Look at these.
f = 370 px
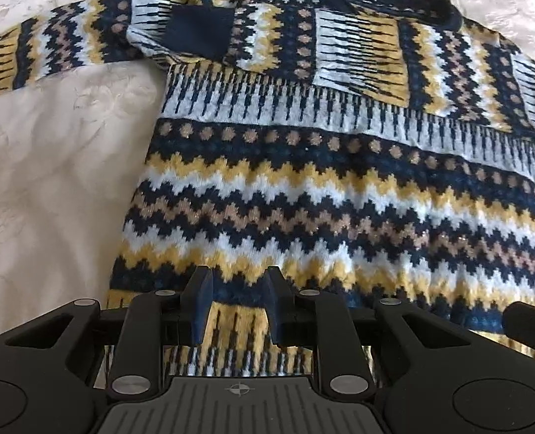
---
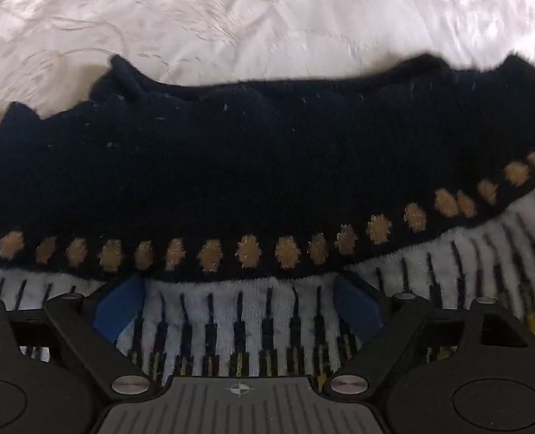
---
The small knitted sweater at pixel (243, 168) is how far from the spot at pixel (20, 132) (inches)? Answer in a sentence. The small knitted sweater at pixel (243, 168) lies at a distance from the spot at pixel (20, 132) of about 4.6 inches.
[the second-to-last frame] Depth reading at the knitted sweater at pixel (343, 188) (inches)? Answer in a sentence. The depth at the knitted sweater at pixel (343, 188) is 10.6 inches.
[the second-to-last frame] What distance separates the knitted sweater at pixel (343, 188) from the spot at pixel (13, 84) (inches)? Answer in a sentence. The actual distance between the knitted sweater at pixel (343, 188) and the spot at pixel (13, 84) is close to 13.1 inches.
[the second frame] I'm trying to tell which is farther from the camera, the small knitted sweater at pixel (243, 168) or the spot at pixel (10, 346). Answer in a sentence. Between the spot at pixel (10, 346) and the small knitted sweater at pixel (243, 168), the one that lies farther from the camera is the small knitted sweater at pixel (243, 168).
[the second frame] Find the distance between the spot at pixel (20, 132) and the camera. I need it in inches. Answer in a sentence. Relative to the camera, the spot at pixel (20, 132) sits at a depth of 6.0 inches.
